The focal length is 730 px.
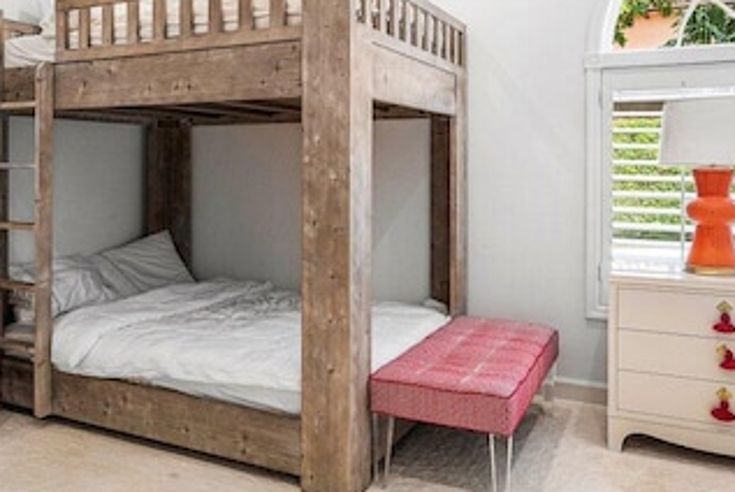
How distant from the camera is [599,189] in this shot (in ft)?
11.5

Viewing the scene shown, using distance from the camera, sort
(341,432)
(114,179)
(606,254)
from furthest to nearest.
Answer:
(114,179)
(606,254)
(341,432)

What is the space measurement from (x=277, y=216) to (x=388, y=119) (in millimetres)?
906

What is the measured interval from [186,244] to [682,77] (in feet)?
9.51

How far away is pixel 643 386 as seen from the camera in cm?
305

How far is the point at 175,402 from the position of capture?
9.35 feet

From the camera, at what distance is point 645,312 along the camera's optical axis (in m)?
3.01

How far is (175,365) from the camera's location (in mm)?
2822

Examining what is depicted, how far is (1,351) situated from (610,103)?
3047 mm

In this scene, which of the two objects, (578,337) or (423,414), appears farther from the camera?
(578,337)

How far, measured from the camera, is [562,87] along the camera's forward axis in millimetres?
3543

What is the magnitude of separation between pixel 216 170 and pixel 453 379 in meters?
2.36

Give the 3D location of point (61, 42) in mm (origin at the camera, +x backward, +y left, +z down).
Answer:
(-2969, 1324, -875)

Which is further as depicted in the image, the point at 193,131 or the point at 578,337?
the point at 193,131

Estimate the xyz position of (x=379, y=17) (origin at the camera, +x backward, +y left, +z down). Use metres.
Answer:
(-2.69, -0.04, -0.87)

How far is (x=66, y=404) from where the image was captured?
309cm

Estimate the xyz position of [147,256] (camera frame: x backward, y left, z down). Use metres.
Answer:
(-4.13, 1.28, 0.06)

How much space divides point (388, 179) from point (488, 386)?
64.8 inches

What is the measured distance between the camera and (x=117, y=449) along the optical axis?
9.58ft

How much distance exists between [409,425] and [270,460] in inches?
27.3

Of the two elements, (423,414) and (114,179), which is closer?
(423,414)

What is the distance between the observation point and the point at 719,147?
2853 millimetres

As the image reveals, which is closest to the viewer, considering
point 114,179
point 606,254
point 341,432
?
point 341,432
